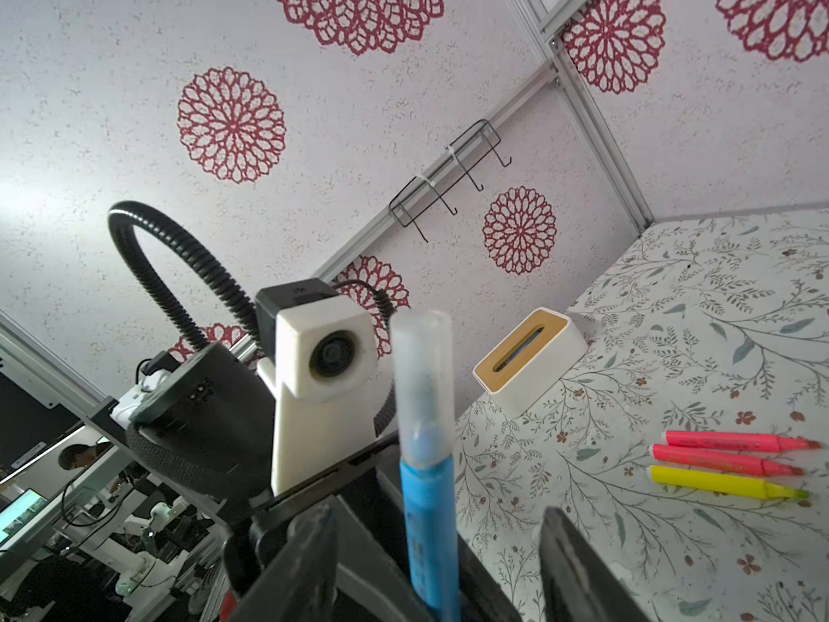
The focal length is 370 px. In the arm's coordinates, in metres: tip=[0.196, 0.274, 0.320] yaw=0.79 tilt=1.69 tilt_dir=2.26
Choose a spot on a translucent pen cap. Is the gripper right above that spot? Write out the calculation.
Translucent pen cap: pixel (422, 333)
Where the gripper would land: (434, 527)
Offset right in the picture ≈ 0.028 m (measured parallel to the ground, though from here the point appears left of the landing spot)
Offset up in the picture ≈ 0.005 m
Picture right, in the arm's axes = (cos(yaw), sin(yaw)) = (cos(0.79), sin(0.79)) = (0.704, 0.710)
Picture up, in the arm's axes = (-sin(yaw), cos(yaw)) = (-0.710, 0.704)
Move = offset right × picture right + offset up × picture up = 0.028 × (0.704, 0.710) + 0.005 × (-0.710, 0.704) = (0.016, 0.023) m
Goal = tip + move = (0.196, 0.274) + (0.016, 0.023) = (0.212, 0.297) m
Distance to move = √(0.016² + 0.023²) = 0.028 m
Lined up (within 0.02 m)? 0.028 ≥ 0.02, so no
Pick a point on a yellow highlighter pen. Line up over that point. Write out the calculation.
Yellow highlighter pen: pixel (742, 486)
Where the gripper would land: (434, 527)
Offset right in the picture ≈ 0.115 m
Offset up in the picture ≈ 0.185 m
Picture right, in the arm's axes = (cos(yaw), sin(yaw)) = (cos(0.79), sin(0.79)) = (0.704, 0.710)
Picture up, in the arm's axes = (-sin(yaw), cos(yaw)) = (-0.710, 0.704)
Move = offset right × picture right + offset up × picture up = 0.115 × (0.704, 0.710) + 0.185 × (-0.710, 0.704) = (-0.050, 0.212) m
Goal = tip + move = (0.196, 0.274) + (-0.050, 0.212) = (0.146, 0.486) m
Distance to move = √((-0.050)² + 0.212²) = 0.218 m
Lined up before the move (within 0.02 m)? 0.218 ≥ 0.02, so no
